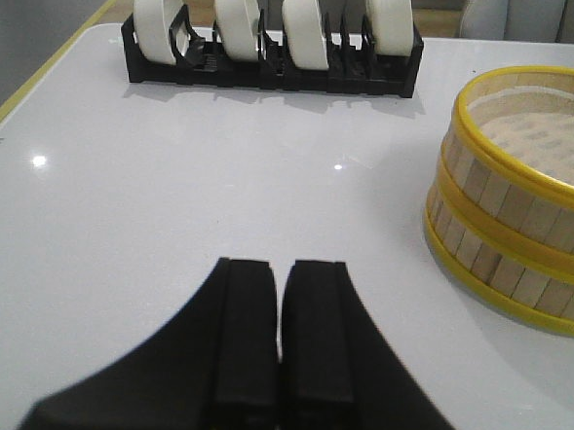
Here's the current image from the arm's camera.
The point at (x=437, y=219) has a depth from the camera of 43.7 centimetres.
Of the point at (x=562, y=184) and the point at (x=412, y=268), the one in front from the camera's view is the point at (x=562, y=184).
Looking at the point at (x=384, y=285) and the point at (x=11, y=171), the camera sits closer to the point at (x=384, y=285).
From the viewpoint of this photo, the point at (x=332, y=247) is 44.5 centimetres away.
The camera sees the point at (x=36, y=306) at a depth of 38.1 centimetres.
